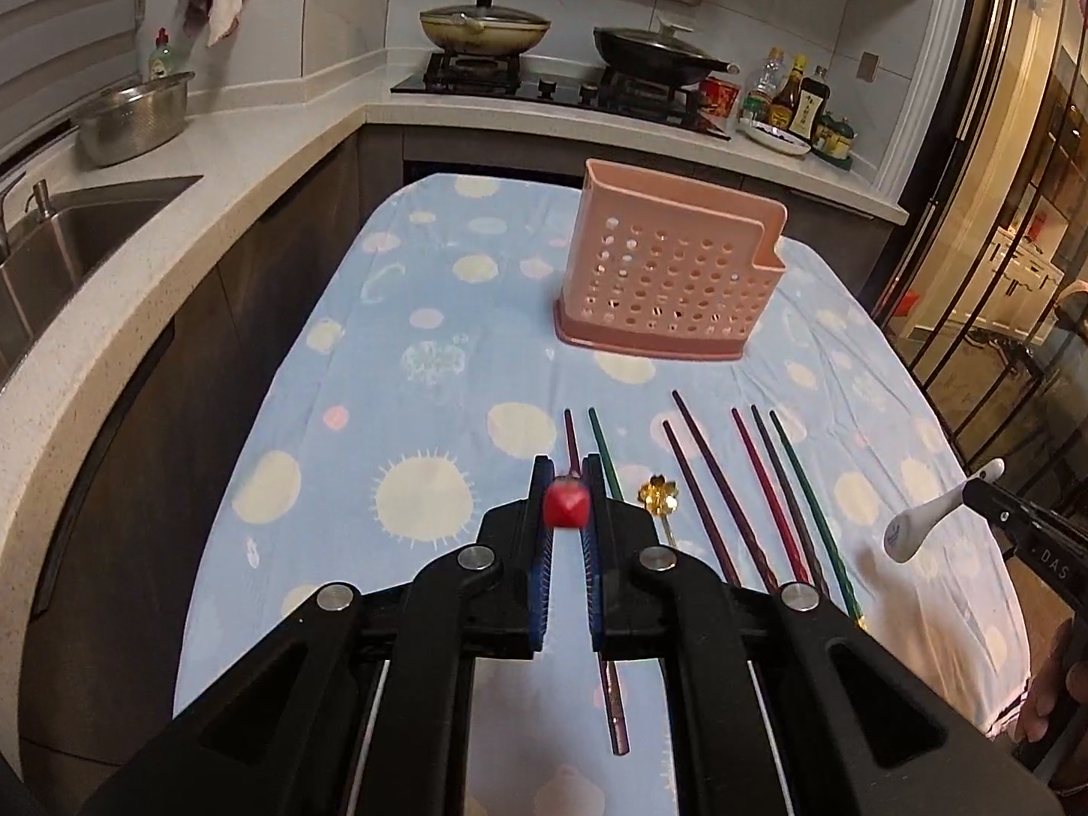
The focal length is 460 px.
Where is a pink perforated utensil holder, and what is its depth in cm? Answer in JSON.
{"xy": [671, 268], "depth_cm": 35.6}
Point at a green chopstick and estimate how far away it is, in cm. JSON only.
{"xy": [834, 556], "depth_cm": 27.4}
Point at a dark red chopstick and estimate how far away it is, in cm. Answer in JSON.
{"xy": [767, 489], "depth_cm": 31.5}
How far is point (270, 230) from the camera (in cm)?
49.8
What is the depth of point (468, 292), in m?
0.43
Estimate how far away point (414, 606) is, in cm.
6.1
